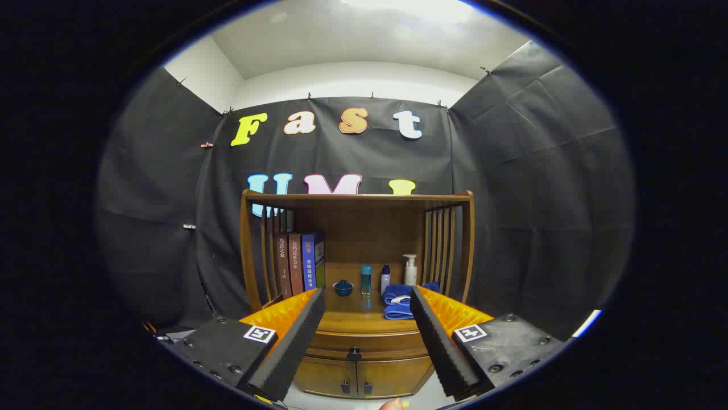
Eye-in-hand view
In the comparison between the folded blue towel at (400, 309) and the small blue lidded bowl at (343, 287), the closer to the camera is the folded blue towel.
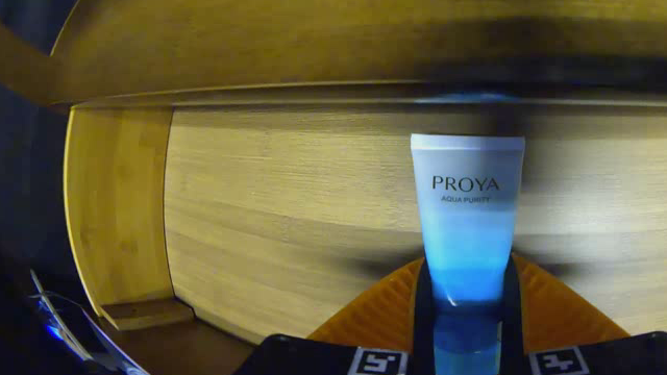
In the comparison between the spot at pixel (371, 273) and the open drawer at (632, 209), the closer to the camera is the open drawer at (632, 209).
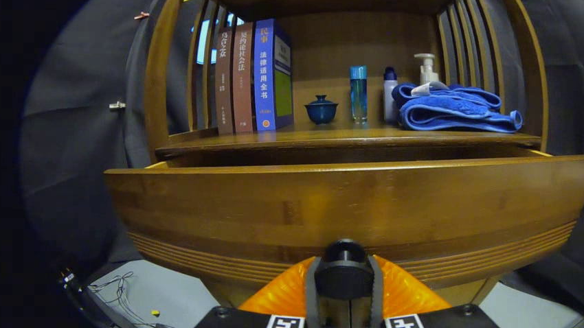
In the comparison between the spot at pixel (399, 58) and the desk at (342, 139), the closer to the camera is the desk at (342, 139).
